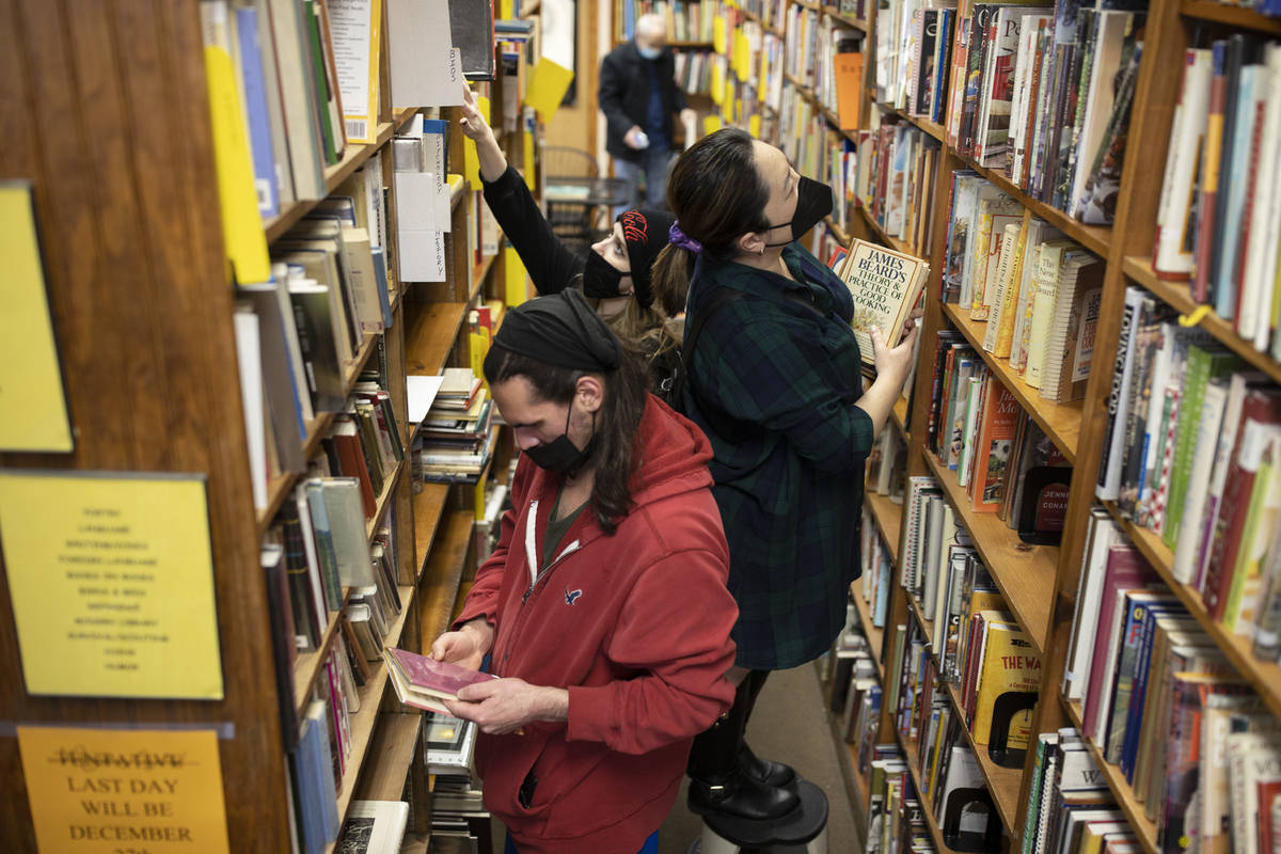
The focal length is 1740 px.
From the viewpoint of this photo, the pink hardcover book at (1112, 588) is 2.0 m away.
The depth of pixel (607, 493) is 2.0 m.
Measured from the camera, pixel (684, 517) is 2.0 m away.
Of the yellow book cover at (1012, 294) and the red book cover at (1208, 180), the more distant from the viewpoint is the yellow book cover.
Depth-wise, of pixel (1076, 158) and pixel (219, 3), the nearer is pixel (219, 3).
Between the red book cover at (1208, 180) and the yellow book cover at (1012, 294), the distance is 0.6 m.
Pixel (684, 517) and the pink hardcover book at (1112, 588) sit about 0.5 m from each other.
